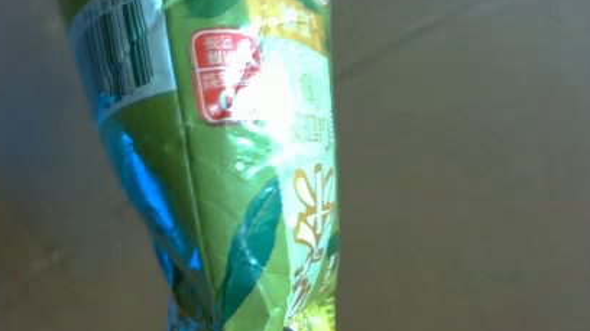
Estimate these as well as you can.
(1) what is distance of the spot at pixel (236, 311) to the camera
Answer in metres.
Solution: 0.079 metres
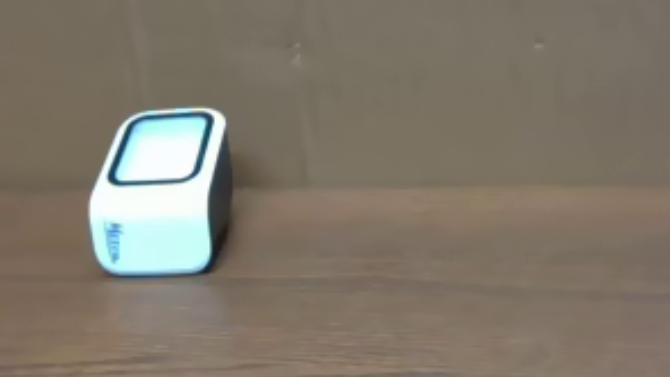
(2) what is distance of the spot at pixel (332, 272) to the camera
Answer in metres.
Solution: 0.516 metres
